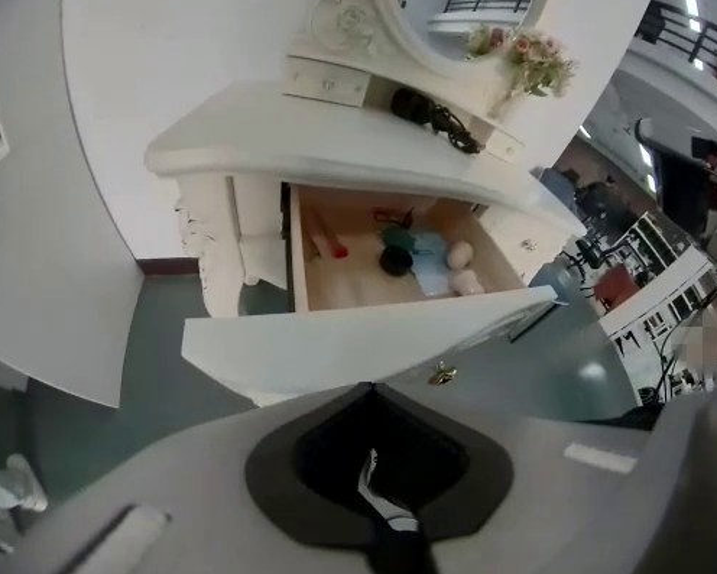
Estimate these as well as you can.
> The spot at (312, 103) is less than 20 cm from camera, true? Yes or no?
no
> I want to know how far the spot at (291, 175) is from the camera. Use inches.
8.0 in
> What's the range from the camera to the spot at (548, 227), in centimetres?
42.8 cm
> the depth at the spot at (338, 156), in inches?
8.3 in
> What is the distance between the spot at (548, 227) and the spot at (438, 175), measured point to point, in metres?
0.407 m
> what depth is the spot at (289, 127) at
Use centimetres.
23.5 cm
